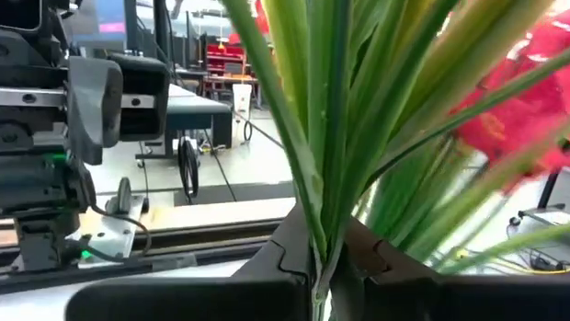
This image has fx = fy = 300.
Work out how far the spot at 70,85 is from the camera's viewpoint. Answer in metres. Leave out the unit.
0.177
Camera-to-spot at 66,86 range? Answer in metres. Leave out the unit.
0.192
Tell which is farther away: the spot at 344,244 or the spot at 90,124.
spot at 90,124
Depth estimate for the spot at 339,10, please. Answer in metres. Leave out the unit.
0.064
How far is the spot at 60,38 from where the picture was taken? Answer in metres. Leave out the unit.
0.199
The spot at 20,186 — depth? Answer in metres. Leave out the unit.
0.285
